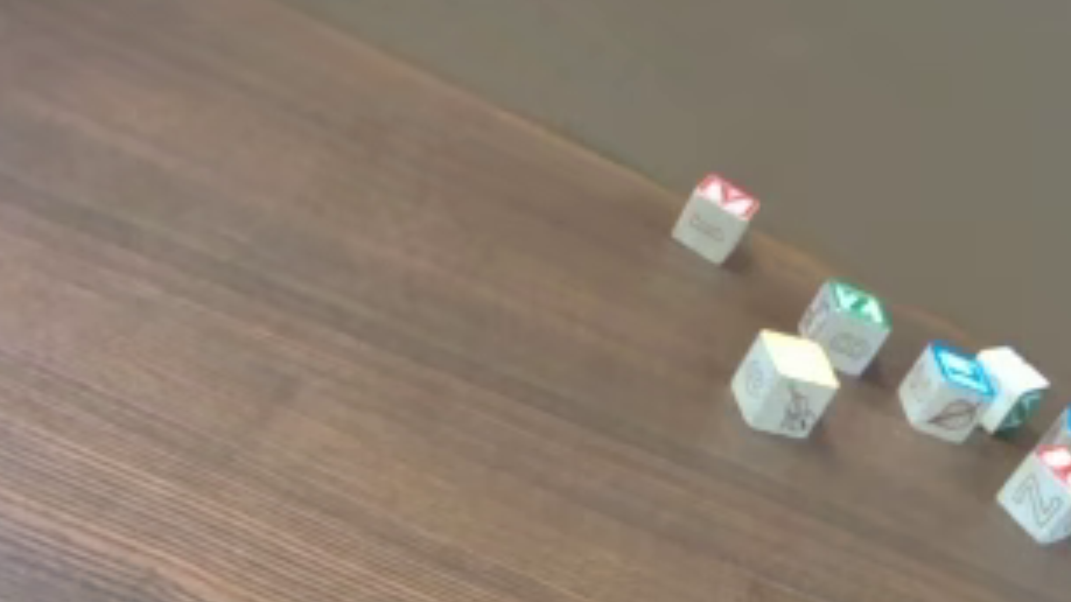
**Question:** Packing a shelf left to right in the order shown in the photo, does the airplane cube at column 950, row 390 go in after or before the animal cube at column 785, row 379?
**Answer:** After.

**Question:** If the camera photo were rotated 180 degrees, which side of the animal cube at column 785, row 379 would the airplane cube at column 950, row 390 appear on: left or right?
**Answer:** Left.

